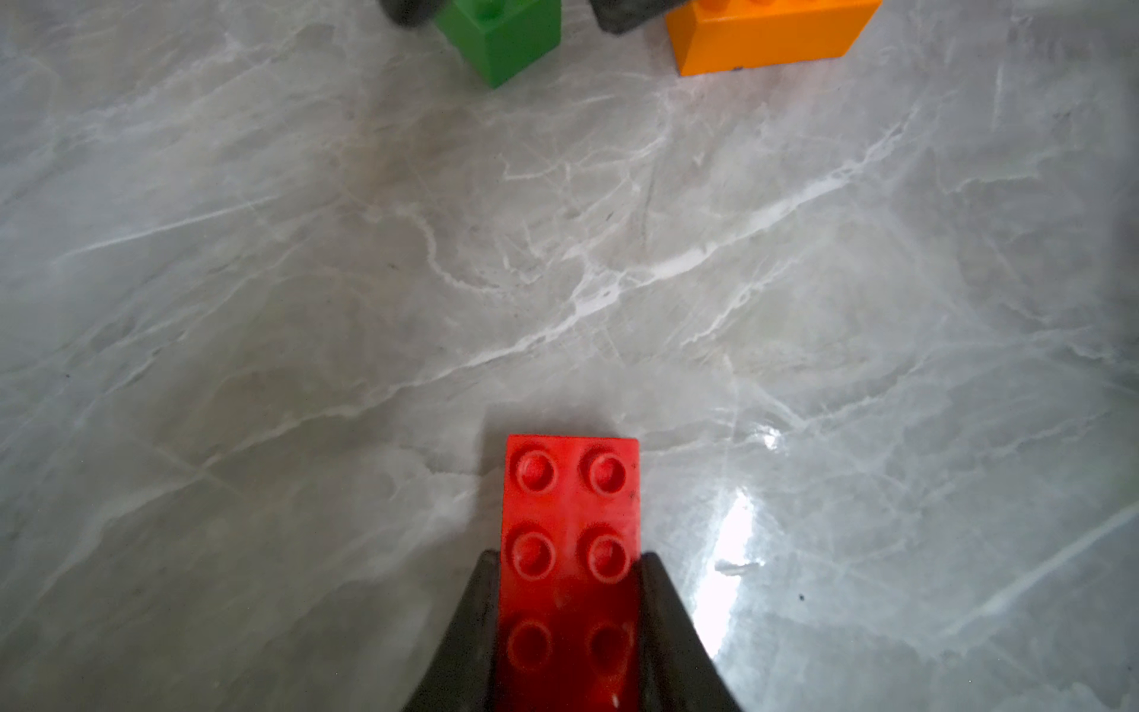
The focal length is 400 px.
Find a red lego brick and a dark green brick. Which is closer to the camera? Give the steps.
Red lego brick: at (571, 490), depth ≈ 9.1 cm
Dark green brick: at (504, 33), depth ≈ 12.8 cm
Compare the depths: 9.1 < 12.8
Answer: red lego brick
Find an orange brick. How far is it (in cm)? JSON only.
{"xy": [725, 35], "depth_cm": 13.4}
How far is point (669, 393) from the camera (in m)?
0.120
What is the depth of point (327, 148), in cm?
13.4
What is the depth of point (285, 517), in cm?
10.8
